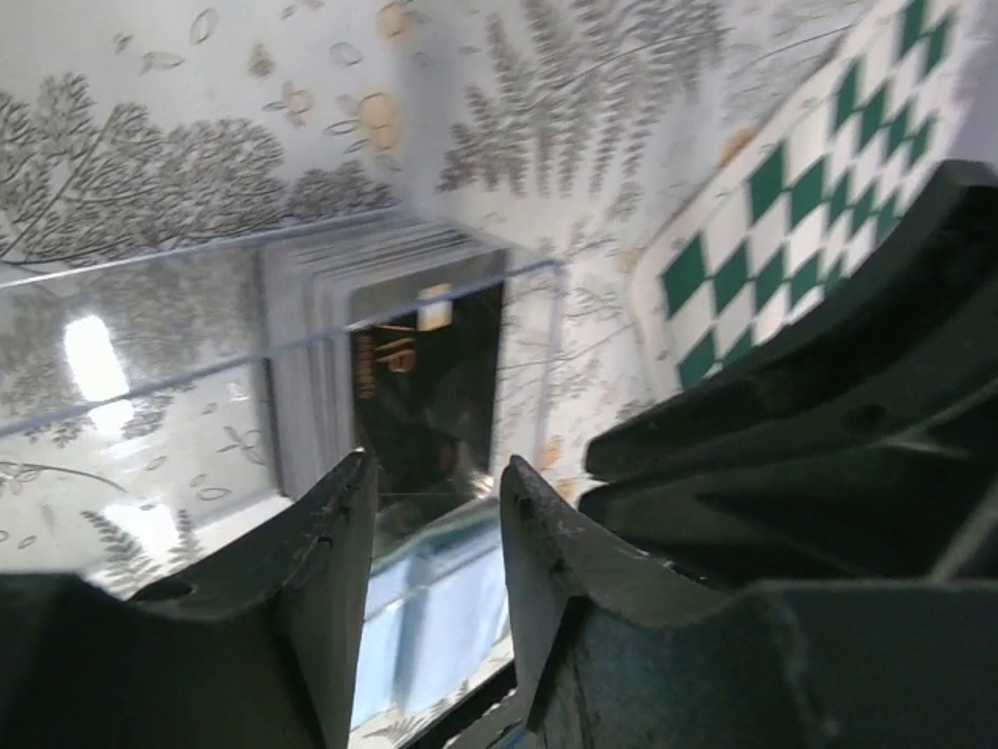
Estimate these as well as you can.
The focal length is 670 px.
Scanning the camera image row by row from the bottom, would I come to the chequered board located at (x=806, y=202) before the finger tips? No.
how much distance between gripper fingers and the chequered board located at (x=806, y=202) Roughly 0.354 meters.
